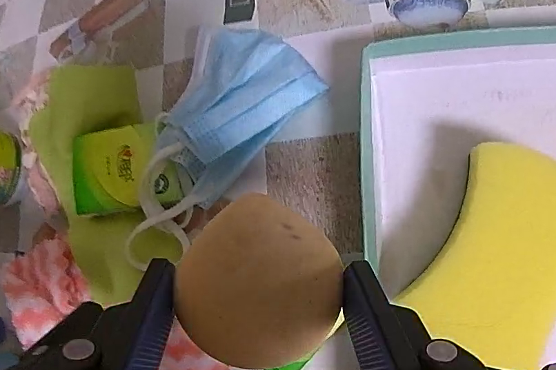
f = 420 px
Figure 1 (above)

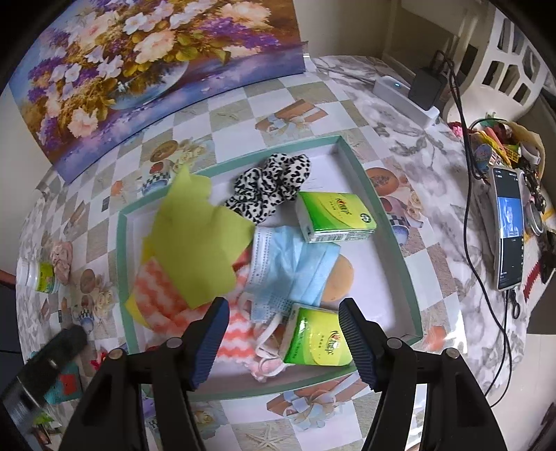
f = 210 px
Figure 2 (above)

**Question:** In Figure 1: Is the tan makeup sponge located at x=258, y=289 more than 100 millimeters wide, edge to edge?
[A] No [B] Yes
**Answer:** A

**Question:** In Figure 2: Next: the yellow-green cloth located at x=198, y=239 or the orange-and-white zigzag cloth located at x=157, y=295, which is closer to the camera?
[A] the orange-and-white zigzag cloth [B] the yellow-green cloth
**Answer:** A

